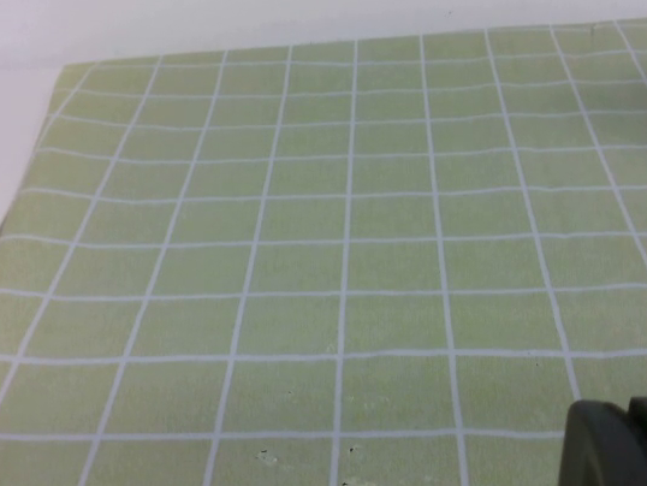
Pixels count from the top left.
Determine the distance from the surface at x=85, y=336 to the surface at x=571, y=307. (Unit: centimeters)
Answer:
Straight line: 23.4 centimeters.
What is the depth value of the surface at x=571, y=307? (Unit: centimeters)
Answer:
About 34.3 centimeters.
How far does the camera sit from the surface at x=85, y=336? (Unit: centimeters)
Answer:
Roughly 35.7 centimeters.
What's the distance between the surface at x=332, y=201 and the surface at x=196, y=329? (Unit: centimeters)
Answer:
About 12.0 centimeters apart.
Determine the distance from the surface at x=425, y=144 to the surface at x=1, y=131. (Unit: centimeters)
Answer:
30.0 centimeters or so.
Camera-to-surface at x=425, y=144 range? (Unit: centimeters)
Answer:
Roughly 46.6 centimeters.
